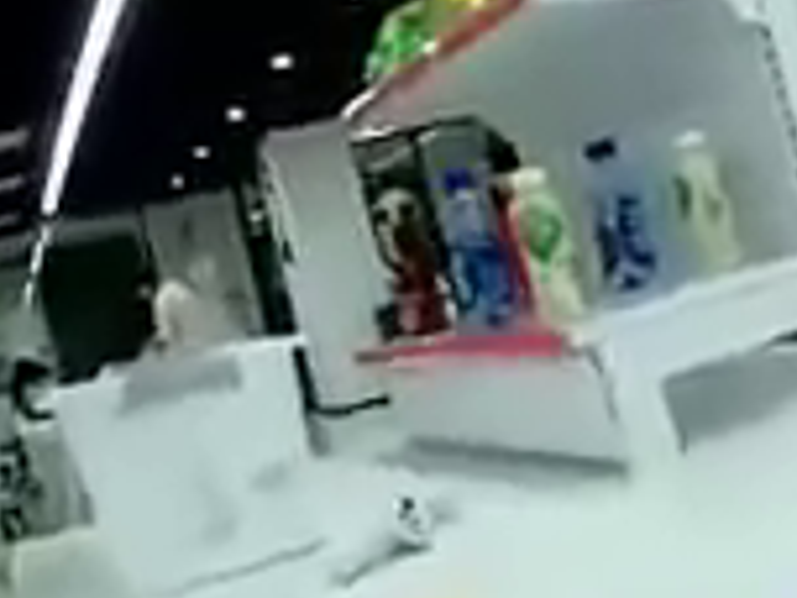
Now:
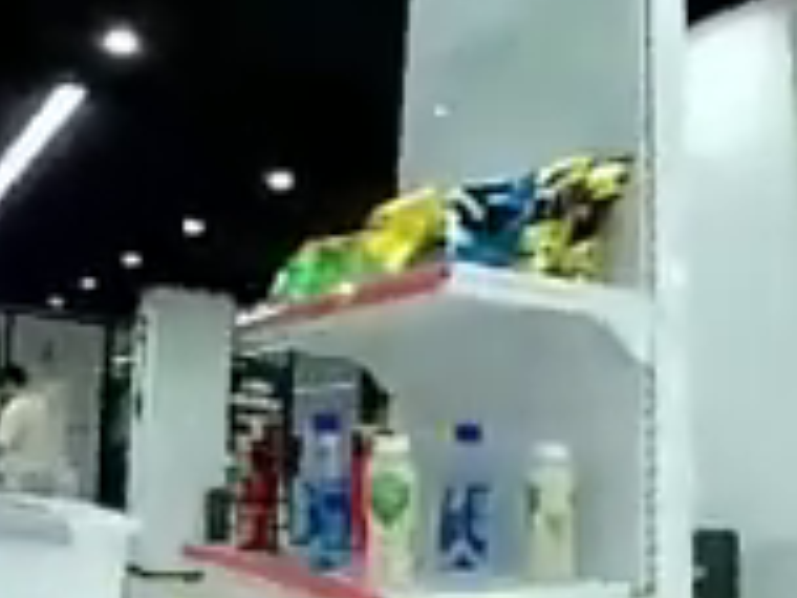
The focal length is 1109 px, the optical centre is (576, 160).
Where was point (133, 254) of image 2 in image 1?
[236, 108]
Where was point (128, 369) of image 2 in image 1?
[266, 222]
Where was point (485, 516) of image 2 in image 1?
[642, 227]
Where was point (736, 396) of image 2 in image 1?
out of view
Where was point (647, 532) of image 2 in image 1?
out of view
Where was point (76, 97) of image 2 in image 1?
out of view
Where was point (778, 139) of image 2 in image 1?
out of view
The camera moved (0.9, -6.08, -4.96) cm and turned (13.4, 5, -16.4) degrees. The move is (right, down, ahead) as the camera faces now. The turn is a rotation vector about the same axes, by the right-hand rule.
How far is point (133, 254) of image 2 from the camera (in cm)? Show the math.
Same point in image 1: (236, 108)
Lens distortion: too large to triangulate
Depth ≈ 607.6 cm
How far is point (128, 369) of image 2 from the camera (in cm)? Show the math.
Same point in image 1: (266, 222)
Lens distortion: too large to triangulate
Depth ≈ 632.3 cm
